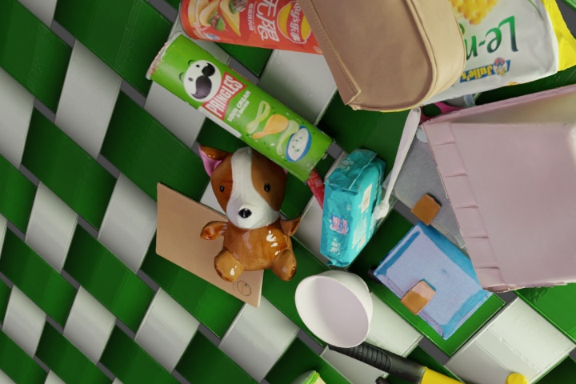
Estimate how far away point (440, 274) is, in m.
0.925
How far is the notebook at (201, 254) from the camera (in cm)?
115.8
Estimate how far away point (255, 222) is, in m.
0.938
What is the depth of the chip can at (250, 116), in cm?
91.7
